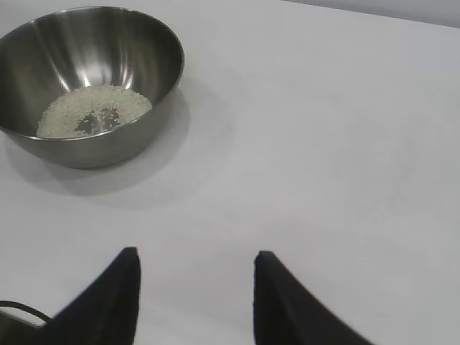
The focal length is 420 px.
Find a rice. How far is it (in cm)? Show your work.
Location: (93, 113)
Opposite edges: (38, 121), (148, 99)
Size in the image = sqrt((148 - 38)^2 + (121 - 99)^2) = 112 px
Actual size: about 9.5 cm
Depth = focal length * actual size / size in the image = 420 * 9.5 / 112 = 35.6 cm
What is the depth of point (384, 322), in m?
0.254
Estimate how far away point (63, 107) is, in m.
0.369
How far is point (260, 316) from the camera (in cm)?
11.2
